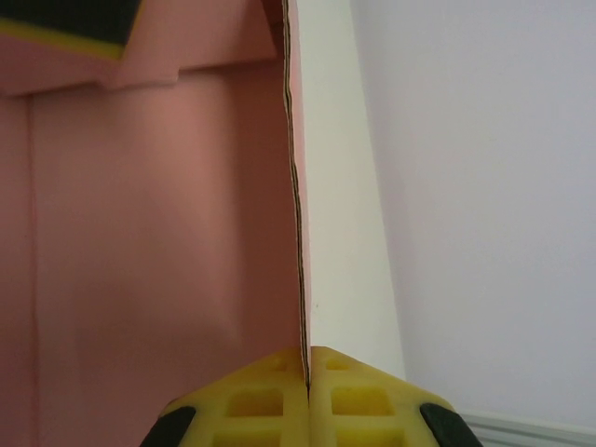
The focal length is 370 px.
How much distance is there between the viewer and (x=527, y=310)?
20.44 inches

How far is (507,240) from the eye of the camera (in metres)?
0.50

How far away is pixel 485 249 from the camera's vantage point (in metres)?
0.52

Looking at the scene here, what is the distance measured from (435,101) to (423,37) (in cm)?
8.2

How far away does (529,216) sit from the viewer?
48.1 centimetres

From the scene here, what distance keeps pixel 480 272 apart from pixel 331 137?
1.053 ft

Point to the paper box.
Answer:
(150, 234)

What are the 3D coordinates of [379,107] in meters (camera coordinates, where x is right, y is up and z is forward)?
(0.113, 0.164, 0.518)

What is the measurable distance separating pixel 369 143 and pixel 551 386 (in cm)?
45.4

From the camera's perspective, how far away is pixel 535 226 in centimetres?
48.1

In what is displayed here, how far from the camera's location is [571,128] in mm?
432

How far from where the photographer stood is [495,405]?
59.0 centimetres

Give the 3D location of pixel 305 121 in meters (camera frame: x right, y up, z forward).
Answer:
(0.006, 0.093, 0.336)

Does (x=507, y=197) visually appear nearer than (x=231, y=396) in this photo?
No

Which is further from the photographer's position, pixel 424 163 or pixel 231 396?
pixel 424 163

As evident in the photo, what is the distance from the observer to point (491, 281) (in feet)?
1.74

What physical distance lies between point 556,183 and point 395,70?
254mm
